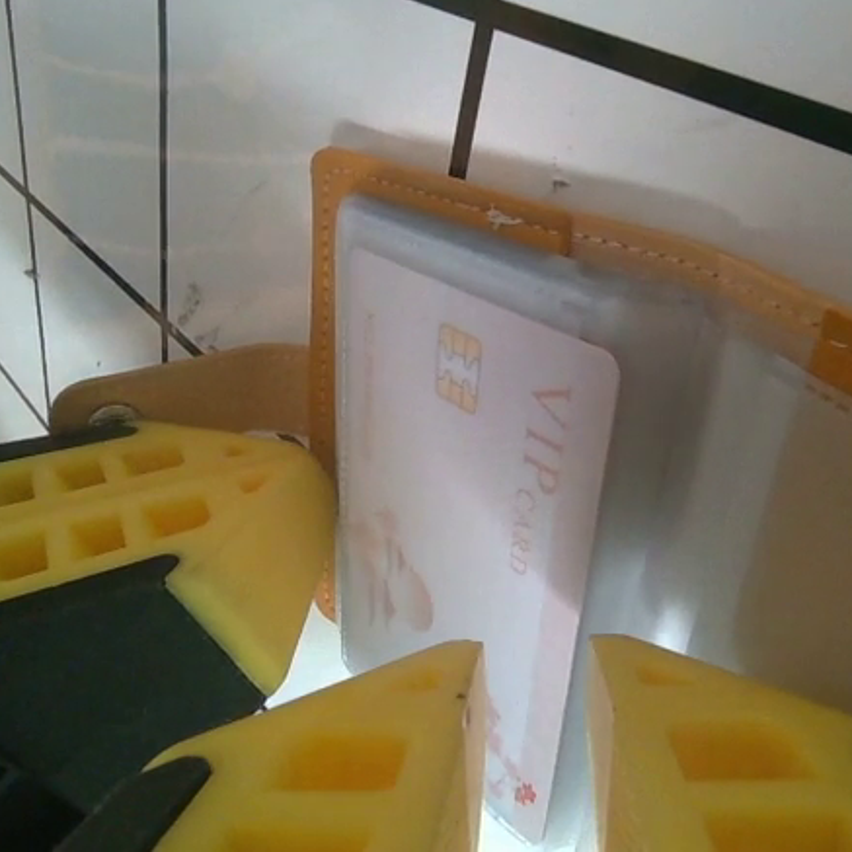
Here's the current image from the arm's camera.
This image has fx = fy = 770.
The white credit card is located 3.5 centimeters from the end effector's fingertips.
